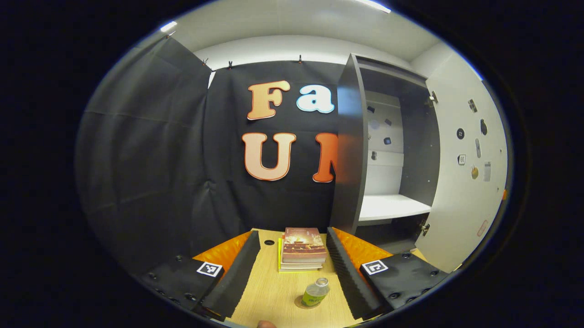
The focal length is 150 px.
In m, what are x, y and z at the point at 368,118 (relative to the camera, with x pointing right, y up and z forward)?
(0.410, 0.279, 0.652)

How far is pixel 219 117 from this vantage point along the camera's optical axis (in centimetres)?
89.2

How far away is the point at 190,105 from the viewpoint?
2.277ft

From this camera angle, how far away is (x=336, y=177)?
0.69 m

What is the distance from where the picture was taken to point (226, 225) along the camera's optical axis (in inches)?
36.93

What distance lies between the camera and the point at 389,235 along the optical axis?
49.8 centimetres

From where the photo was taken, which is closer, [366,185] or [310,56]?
[366,185]

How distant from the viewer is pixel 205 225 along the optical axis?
2.613 ft

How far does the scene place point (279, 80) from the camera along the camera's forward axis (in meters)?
0.87

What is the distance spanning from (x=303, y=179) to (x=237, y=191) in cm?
47.0

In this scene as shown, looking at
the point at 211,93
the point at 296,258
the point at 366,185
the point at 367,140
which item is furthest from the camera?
the point at 211,93

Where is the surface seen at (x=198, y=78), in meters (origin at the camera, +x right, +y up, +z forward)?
(-0.653, 0.700, 0.692)

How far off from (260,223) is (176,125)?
2.967 feet

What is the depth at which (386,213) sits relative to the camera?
14.84 inches

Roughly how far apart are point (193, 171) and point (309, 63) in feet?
3.95

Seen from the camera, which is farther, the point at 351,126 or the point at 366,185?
the point at 366,185

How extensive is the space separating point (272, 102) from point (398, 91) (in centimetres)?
79.1

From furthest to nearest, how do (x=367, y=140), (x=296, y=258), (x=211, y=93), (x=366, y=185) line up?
(x=211, y=93), (x=366, y=185), (x=296, y=258), (x=367, y=140)

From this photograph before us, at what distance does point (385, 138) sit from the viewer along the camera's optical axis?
643 mm

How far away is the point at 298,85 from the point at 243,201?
3.214 feet

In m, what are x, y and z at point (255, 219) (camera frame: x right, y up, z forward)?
(-0.246, -0.432, 0.937)

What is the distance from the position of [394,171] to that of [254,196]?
0.87 meters

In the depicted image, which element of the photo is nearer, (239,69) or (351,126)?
(351,126)
